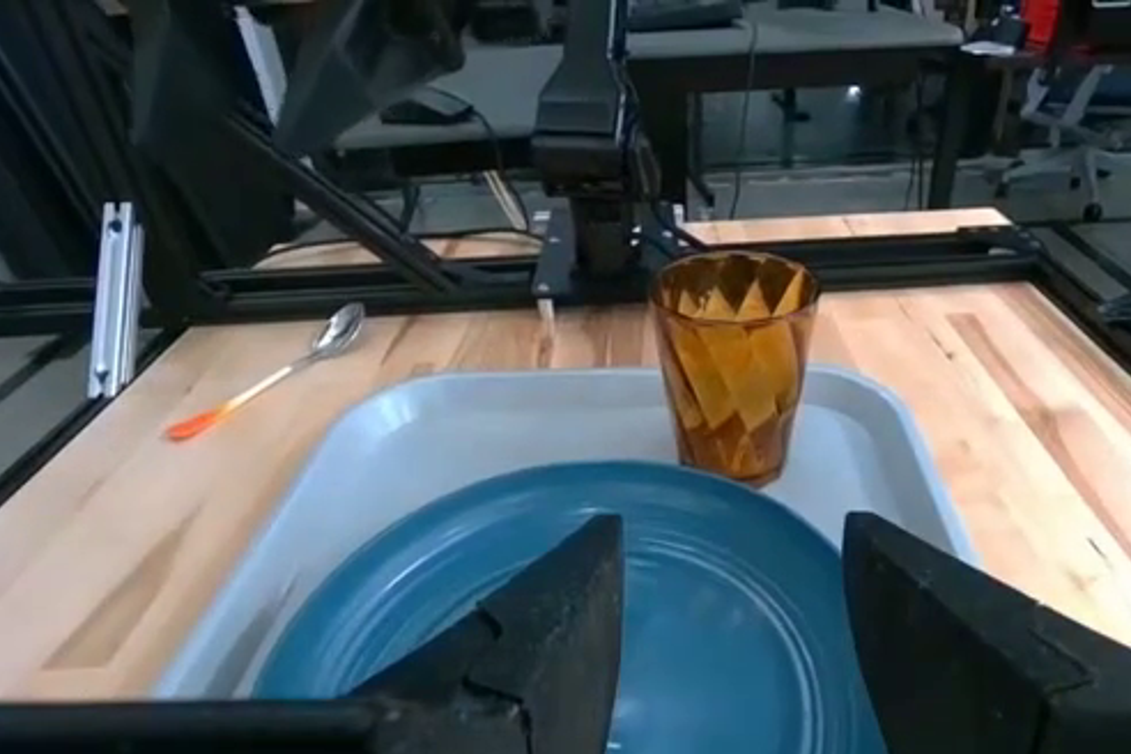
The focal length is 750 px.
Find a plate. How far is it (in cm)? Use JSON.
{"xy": [745, 739], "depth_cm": 28.5}
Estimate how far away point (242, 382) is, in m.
0.538
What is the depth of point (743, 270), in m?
0.412
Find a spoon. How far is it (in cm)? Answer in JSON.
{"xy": [332, 341], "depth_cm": 57.9}
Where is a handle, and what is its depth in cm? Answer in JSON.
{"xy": [180, 433], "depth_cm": 48.6}
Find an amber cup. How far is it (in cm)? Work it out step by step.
Position in the image: (732, 297)
Endpoints: (661, 352), (804, 377)
Span in the image = √((804 - 661)² + (377 - 352)²) = 145 px
Actual span ≈ 7.3 cm
Depth = focal length × actual span / span in the image = 750 × 7.3 / 145 = 37.8 cm
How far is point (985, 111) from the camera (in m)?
3.196
